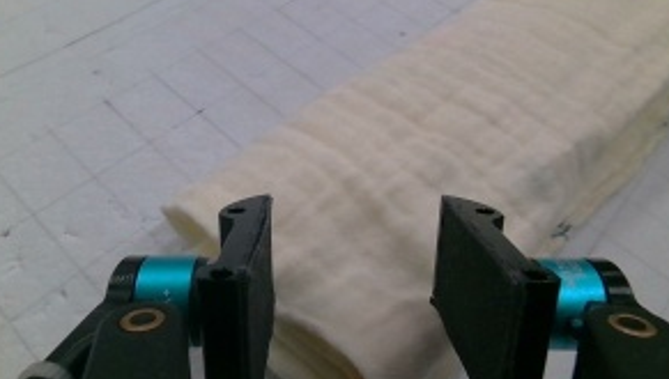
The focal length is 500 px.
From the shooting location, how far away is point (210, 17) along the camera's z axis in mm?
194

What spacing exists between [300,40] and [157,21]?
0.179ft

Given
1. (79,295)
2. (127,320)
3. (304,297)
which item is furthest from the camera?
(79,295)

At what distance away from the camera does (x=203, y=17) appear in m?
0.19

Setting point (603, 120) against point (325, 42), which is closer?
point (603, 120)

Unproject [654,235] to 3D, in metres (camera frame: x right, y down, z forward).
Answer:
(0.102, 0.015, 0.164)

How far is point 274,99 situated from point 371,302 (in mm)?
96

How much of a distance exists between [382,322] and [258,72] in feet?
0.38

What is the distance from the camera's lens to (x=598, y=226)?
0.534ft

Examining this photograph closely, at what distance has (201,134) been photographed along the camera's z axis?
15.9cm

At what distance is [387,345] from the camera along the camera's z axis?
3.68 inches

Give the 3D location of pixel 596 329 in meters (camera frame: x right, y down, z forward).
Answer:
(0.034, 0.018, 0.066)

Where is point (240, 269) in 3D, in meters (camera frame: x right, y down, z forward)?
(-0.013, 0.011, 0.069)

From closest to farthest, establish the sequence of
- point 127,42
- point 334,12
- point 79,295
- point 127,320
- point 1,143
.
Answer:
point 127,320 → point 79,295 → point 1,143 → point 127,42 → point 334,12

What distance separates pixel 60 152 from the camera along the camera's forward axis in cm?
14.7

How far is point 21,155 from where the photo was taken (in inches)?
5.68

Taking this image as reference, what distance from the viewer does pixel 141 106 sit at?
0.16m

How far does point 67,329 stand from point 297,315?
6.3 cm

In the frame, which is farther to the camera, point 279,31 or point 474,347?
point 279,31

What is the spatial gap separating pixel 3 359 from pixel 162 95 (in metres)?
0.09

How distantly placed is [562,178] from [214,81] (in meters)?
0.11

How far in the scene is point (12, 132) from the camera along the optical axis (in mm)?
149

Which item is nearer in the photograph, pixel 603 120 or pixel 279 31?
pixel 603 120
